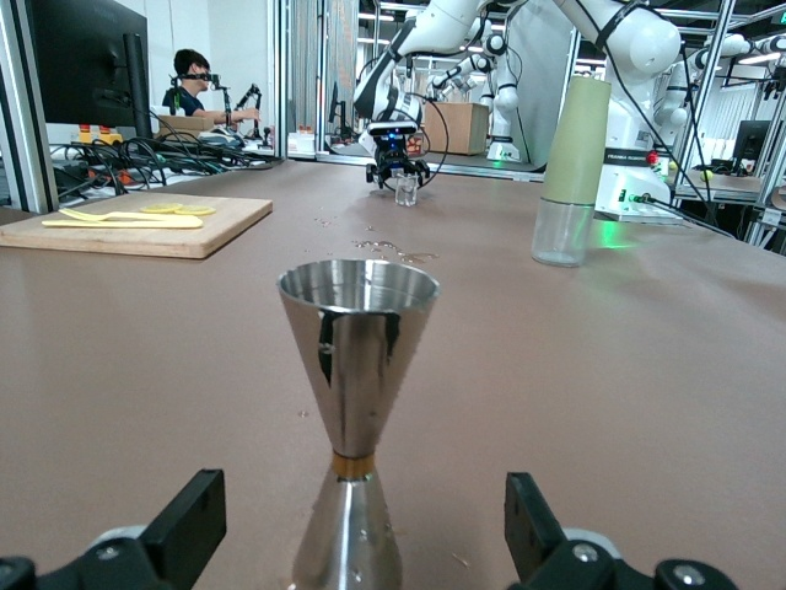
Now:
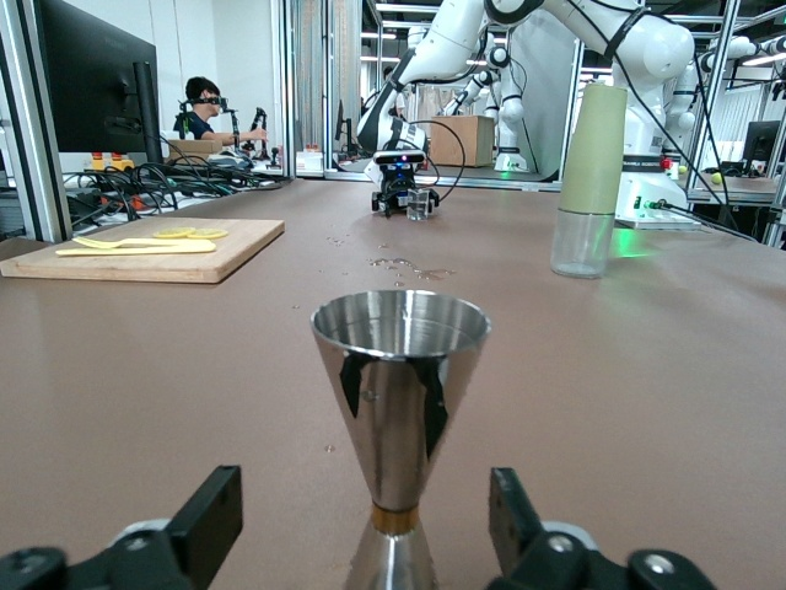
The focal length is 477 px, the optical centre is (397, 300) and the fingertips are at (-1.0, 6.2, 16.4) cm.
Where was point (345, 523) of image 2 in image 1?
[313, 478]
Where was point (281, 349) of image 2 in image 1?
[263, 323]
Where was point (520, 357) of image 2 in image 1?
[493, 338]
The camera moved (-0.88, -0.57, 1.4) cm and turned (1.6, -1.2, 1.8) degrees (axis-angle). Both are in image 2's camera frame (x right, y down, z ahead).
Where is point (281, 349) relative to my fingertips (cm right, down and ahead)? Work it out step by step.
Match in image 1: (263, 323)
Lens distortion: small
Corrected for the turn = (263, 323) rotated by (-1.6, 1.2, -1.8) degrees = (274, 340)
Parallax in y = 340 - 349 = -9 px, too small to triangulate
Depth by eye ≈ 37.2 cm
Right of the camera = (x - centre x) · depth / focal length = (281 - 397) · 37.2 / 477 = -9.0 cm
Down from the camera = (y - centre y) · depth / focal length = (349 - 300) · 37.2 / 477 = 3.8 cm
Offset = (right, down, depth) - fingertips = (-9.0, 3.8, 37.2) - (-1.0, 6.2, 16.4) = (-8.0, -2.4, 20.8) cm
Between the fingers? no
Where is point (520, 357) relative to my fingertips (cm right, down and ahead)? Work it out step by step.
Match in image 1: (493, 338)
Lens distortion: small
Corrected for the turn = (493, 338) rotated by (-1.6, 1.2, -1.8) degrees = (505, 348)
Parallax in x = 505 - 520 = -15 px
Pixels from centre = 505 - 397 = 108 px
Depth = (focal length · move right - pixels from centre · move ahead) / parallax = (477 · (-0.88) - 108 · 1.4) / (-15) = (-419.76 - 151.2) / (-15) = -570.96 / (-15) = 38.1 cm
Right of the camera = (x - centre x) · depth / focal length = (520 - 397) · 38.1 / 477 = 9.8 cm
Down from the camera = (y - centre y) · depth / focal length = (357 - 300) · 38.1 / 477 = 4.6 cm
Offset = (right, down, depth) - fingertips = (9.8, 4.6, 38.1) - (-1.0, 6.2, 16.4) = (10.8, -1.6, 21.7) cm
Between the fingers? no
